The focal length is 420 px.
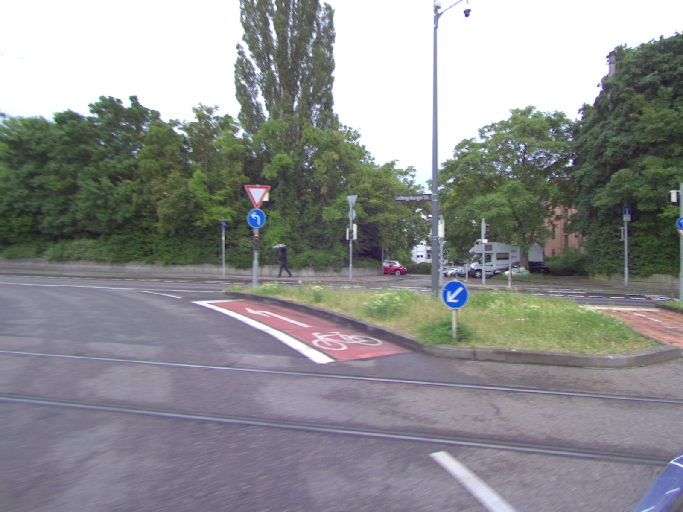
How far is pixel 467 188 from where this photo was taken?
101ft

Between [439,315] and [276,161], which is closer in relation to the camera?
[439,315]

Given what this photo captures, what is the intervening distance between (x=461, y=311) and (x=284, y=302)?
4.46m

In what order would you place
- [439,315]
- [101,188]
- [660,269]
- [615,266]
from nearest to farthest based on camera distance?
[439,315] → [660,269] → [615,266] → [101,188]

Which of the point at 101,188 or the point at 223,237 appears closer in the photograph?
the point at 223,237

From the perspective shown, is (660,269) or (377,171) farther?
(377,171)

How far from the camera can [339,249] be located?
2544cm

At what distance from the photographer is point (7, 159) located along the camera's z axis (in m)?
26.3

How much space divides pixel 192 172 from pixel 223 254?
4.79 metres

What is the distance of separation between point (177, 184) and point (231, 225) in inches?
184

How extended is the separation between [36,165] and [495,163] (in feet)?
96.5

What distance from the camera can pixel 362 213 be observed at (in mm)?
24844

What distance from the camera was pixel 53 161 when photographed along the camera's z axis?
2464 centimetres

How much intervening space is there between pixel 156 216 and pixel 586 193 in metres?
24.6

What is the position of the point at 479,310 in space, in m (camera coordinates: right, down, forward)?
(2.83, 1.07, 8.70)

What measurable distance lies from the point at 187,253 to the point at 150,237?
8.00ft

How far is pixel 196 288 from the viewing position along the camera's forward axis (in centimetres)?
1489

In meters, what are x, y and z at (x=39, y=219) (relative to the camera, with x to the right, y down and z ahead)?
(-18.65, -2.20, 26.23)

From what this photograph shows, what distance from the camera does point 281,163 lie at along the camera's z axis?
2416cm

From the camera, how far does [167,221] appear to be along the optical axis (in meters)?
22.9

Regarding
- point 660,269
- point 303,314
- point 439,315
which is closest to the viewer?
point 439,315

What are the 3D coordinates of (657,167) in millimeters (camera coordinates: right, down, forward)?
(13689, -3702, 18297)

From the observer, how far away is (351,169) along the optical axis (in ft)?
93.5
